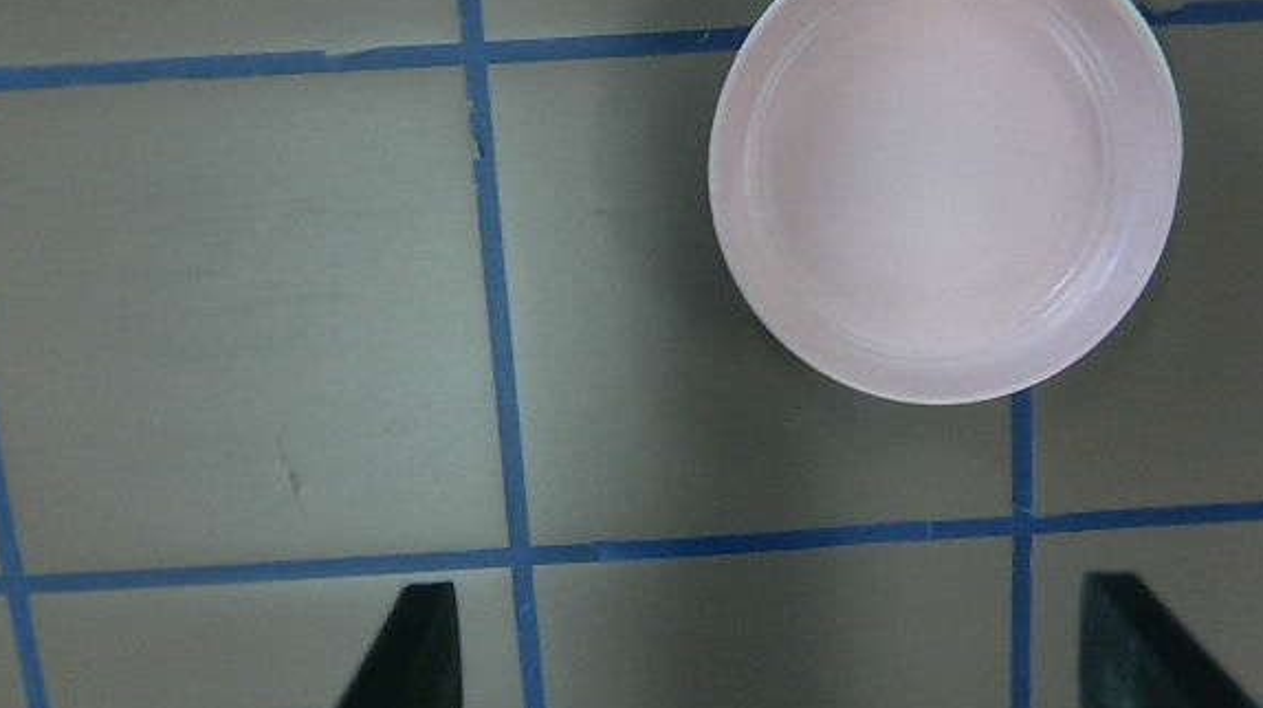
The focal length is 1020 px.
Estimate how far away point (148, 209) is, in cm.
45.7
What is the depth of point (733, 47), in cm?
45.1
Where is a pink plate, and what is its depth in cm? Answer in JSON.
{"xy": [945, 174], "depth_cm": 45.9}
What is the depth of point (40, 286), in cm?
46.2
